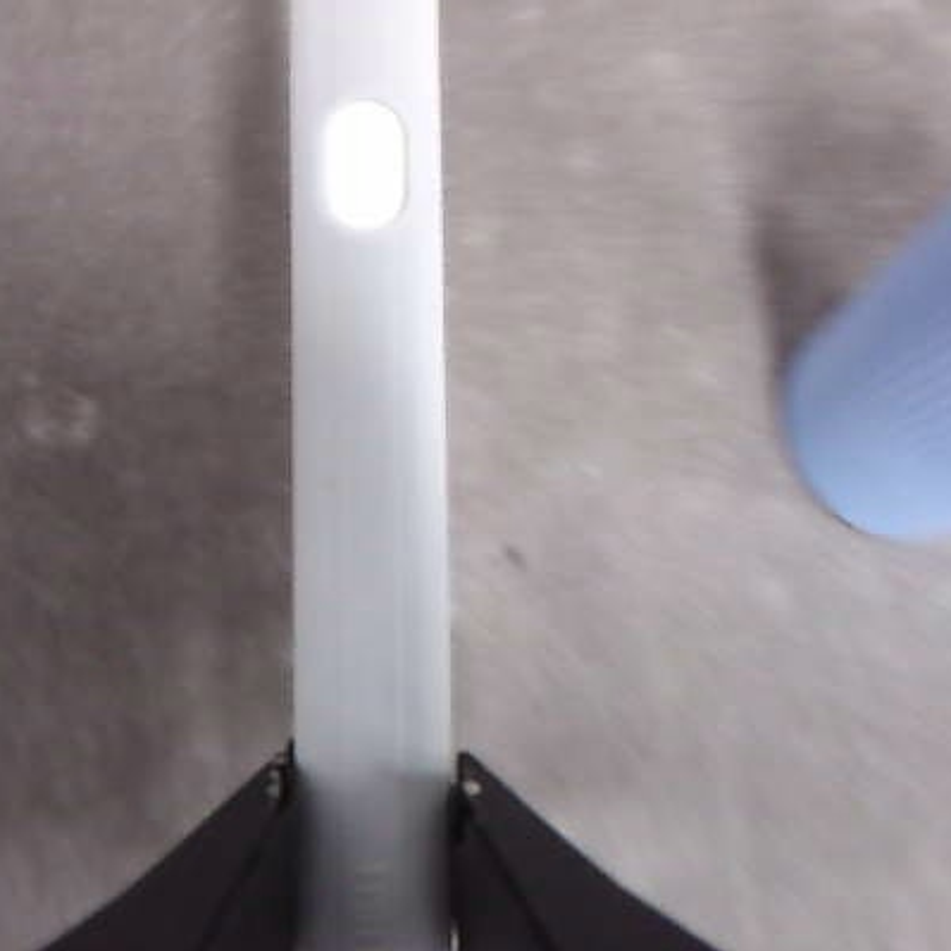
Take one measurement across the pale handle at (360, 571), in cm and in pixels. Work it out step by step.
Real span ~ 1.7 cm
Edge pixels: (293, 572), (450, 571)
Apparent span = sqrt((450 - 293)**2 + (572 - 571)**2) = 157 px
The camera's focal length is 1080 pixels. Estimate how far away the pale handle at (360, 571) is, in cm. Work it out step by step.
Distance from the camera = focal length * real span / apparent span = 1080 * 1.7 / 157 = 11.7 cm
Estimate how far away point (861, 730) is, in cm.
25.2
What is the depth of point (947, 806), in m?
0.25
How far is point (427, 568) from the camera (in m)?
0.12
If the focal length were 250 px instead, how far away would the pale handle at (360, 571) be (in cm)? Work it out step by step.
Distance from the camera = focal length * real span / apparent span = 250 * 1.7 / 157 = 2.7 cm
